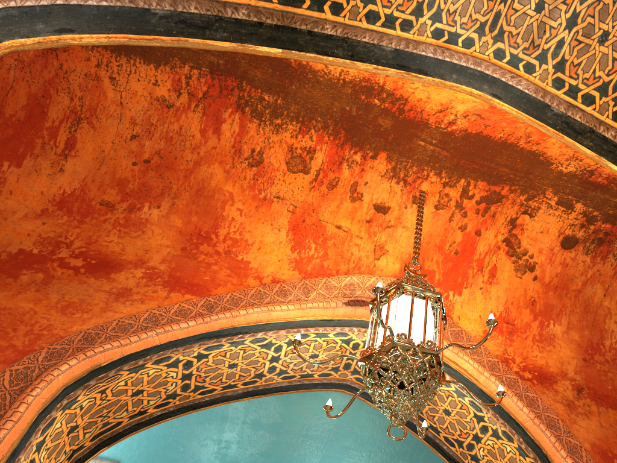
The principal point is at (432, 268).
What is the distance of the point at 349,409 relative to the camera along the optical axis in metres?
5.37

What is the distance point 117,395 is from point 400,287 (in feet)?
7.35

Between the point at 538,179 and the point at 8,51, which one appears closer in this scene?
the point at 8,51

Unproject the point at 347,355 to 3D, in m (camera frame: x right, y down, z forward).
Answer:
(-0.46, 0.48, 2.83)

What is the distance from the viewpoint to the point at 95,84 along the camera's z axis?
13.1 ft

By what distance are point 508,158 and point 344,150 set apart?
137 centimetres

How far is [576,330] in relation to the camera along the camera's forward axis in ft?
16.1

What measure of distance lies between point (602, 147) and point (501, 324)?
212cm

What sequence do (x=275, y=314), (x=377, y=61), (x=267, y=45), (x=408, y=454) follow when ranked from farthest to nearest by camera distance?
(x=408, y=454)
(x=275, y=314)
(x=377, y=61)
(x=267, y=45)

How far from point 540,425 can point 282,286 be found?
7.72 feet

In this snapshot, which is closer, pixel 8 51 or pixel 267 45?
pixel 8 51

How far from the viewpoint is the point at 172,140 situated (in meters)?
4.18

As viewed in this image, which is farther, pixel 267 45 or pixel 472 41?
pixel 472 41

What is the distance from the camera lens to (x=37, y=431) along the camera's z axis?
304 cm

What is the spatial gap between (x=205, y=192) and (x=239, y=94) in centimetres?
84

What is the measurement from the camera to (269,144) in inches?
168

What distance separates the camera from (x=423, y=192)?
14.2ft

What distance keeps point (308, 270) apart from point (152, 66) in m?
1.96

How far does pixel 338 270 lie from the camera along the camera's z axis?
4408mm

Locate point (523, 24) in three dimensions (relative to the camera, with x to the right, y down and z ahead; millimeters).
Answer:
(484, -1348, 2839)

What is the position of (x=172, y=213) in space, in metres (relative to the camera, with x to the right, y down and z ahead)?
(-2.11, -0.45, 4.14)

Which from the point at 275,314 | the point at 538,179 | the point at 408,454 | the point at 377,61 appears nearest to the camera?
the point at 377,61

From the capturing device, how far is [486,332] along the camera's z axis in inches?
182
